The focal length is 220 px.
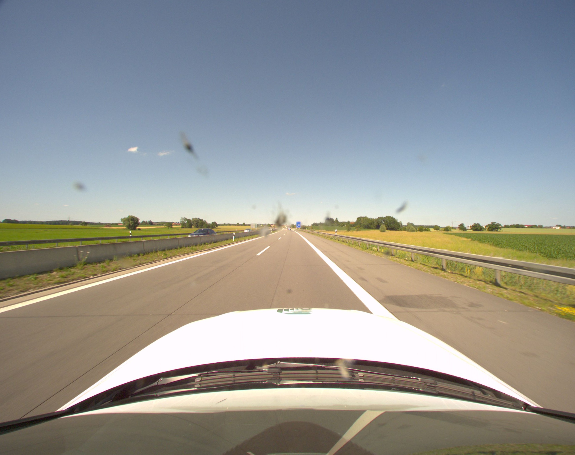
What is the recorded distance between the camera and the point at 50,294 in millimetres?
5258

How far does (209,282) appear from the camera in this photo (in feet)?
20.2

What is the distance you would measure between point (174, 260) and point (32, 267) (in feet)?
15.9

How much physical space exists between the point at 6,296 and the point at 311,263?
861cm

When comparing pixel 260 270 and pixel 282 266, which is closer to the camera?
pixel 260 270

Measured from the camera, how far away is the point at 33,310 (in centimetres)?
424

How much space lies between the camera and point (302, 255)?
11.7m

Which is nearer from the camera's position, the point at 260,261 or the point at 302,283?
the point at 302,283

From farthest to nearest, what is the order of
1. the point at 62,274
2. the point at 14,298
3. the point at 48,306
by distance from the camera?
the point at 62,274, the point at 14,298, the point at 48,306

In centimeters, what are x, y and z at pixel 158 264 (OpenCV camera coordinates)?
(-607, 171, 984)

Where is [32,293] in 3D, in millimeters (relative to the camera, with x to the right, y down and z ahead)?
(-6595, 1689, 5476)

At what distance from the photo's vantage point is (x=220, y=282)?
620 centimetres

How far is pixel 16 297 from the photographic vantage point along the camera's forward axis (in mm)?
5149

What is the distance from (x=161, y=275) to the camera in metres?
7.31

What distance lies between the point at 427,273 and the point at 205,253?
12443 mm

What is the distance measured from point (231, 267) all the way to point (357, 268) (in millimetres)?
4824

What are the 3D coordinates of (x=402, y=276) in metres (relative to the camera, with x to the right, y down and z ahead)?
(3.32, 1.49, 6.47)

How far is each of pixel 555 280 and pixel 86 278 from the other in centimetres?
1205

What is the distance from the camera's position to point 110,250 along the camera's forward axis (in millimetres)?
9599

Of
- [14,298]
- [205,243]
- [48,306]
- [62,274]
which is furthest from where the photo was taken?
[205,243]

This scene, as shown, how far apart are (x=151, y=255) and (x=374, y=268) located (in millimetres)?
10950

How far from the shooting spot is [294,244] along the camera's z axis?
1938 centimetres

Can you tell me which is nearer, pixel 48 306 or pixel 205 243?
pixel 48 306
